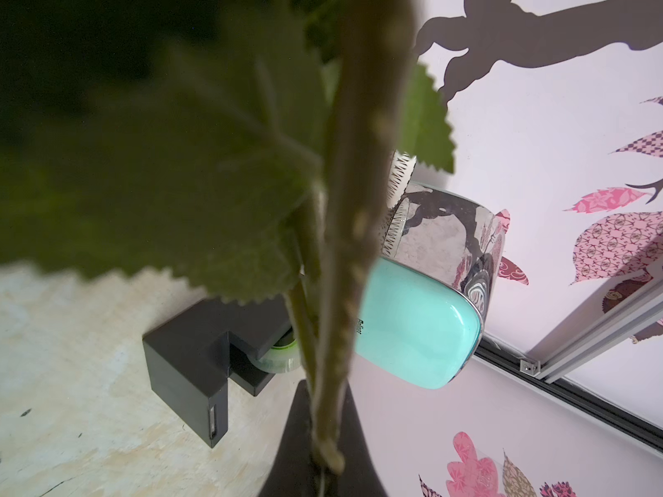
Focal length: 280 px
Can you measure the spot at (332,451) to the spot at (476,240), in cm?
32.4 cm
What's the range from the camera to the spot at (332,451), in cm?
6.9 cm
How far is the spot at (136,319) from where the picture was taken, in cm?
14.8 cm
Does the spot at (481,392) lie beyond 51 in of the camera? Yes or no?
no
